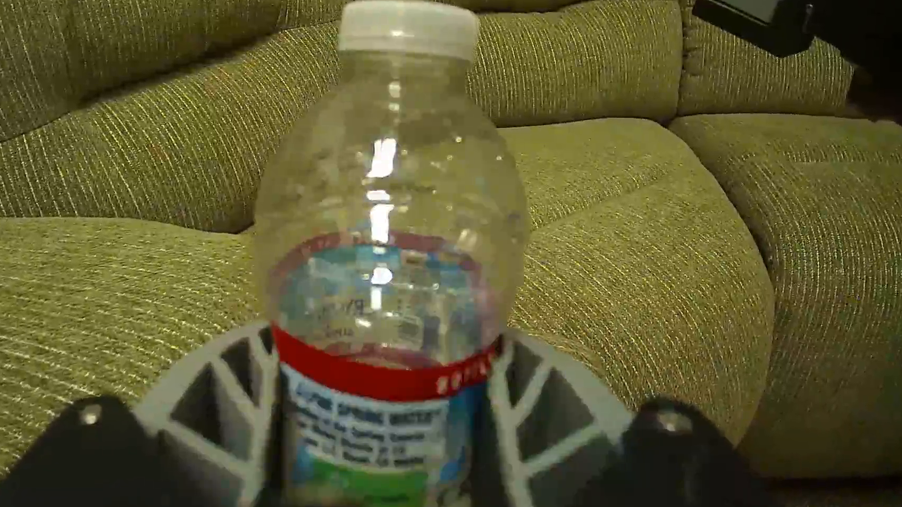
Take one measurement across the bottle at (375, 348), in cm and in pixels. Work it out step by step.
Physical span ≈ 4.2 cm
Edges: (273, 337), (491, 361)
Apparent span = √((491 - 273)² + (361 - 337)²) = 219 px
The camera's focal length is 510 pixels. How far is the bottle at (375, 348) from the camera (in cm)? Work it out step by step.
Depth = focal length · physical span / apparent span = 510 · 4.2 / 219 = 9.8 cm
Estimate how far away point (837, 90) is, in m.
0.828
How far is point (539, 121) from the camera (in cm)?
89.2
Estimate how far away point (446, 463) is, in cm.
9.4
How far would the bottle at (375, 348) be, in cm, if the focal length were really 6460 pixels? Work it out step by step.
Depth = focal length · physical span / apparent span = 6460 · 4.2 / 219 = 123.9 cm
